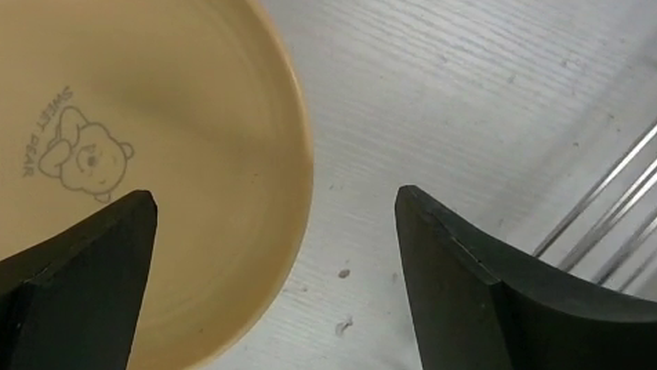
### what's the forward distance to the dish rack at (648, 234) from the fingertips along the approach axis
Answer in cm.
4.7 centimetres

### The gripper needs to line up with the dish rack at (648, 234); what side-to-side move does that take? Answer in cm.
17.8 centimetres right

